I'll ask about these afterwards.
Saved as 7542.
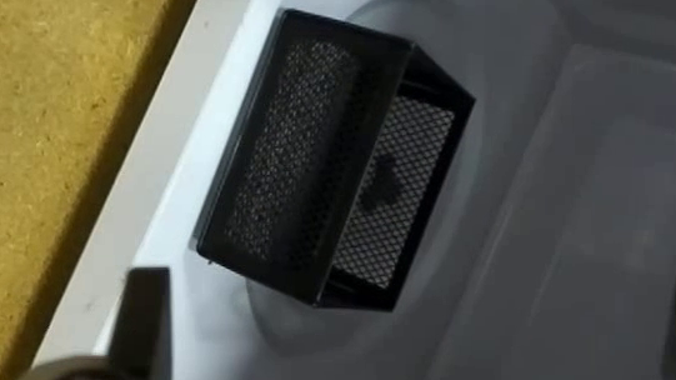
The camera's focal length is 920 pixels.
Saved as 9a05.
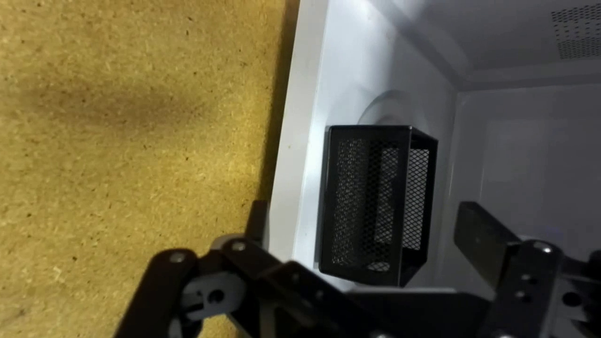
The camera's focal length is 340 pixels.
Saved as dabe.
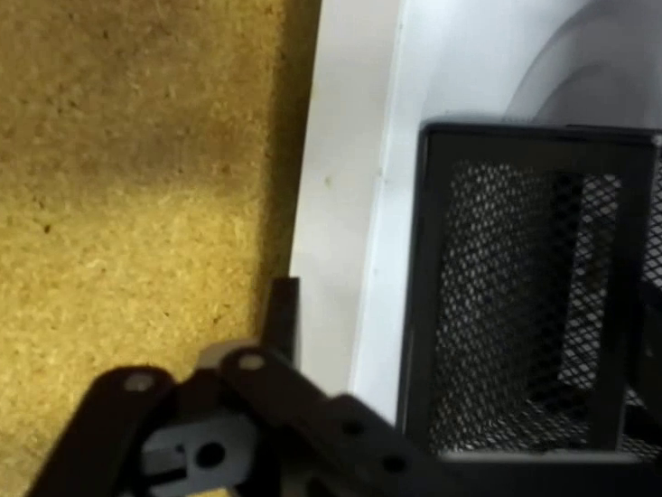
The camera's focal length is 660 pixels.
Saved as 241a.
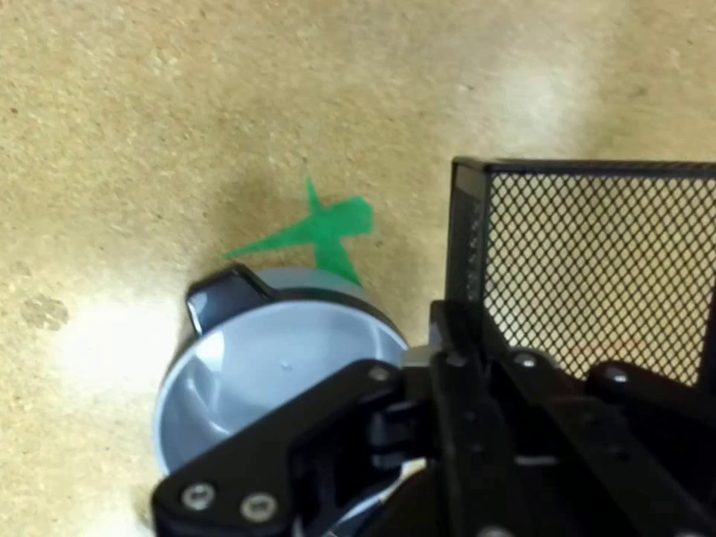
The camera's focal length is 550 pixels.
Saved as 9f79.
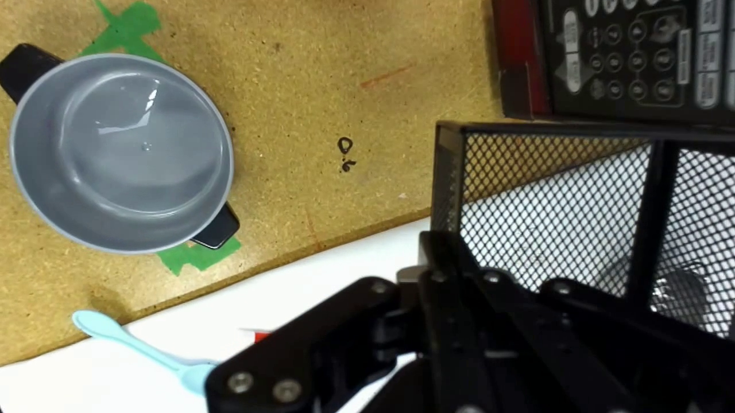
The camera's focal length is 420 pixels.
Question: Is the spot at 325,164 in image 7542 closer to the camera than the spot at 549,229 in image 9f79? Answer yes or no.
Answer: no

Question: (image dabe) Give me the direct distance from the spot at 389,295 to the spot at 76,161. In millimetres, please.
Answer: 93 mm

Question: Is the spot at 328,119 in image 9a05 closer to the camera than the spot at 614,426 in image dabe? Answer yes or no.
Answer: no

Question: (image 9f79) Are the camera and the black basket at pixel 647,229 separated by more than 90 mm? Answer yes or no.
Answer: yes

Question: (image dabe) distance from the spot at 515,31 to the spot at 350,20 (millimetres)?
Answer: 60 mm

